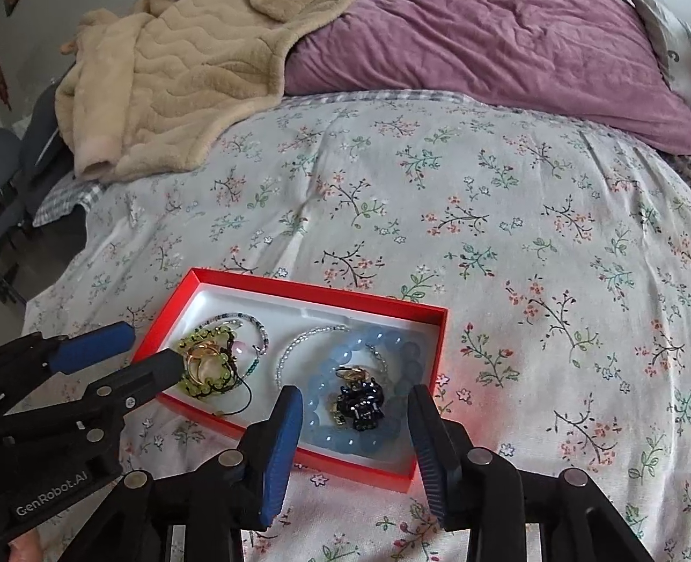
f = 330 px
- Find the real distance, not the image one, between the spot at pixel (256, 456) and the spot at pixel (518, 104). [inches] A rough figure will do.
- Roughly 22 inches in a straight line.
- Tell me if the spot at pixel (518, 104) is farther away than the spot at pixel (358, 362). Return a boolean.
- true
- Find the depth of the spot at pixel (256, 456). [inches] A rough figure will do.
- It's about 3 inches away.
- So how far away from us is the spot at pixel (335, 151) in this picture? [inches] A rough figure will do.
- Estimated at 14 inches.
